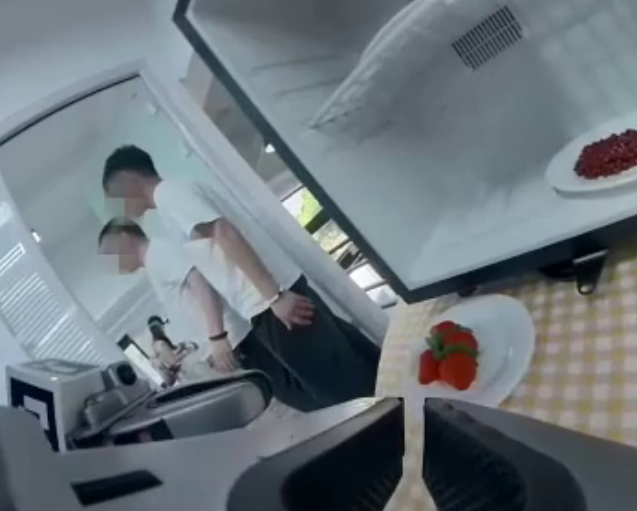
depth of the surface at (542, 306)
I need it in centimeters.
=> 20 centimeters.
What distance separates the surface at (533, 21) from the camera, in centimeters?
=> 21 centimeters.
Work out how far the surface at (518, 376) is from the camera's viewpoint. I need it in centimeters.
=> 16 centimeters.
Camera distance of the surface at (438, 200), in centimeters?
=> 39 centimeters.
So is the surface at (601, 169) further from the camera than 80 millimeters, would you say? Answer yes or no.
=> Yes.
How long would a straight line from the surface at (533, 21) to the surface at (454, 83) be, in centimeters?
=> 13 centimeters.
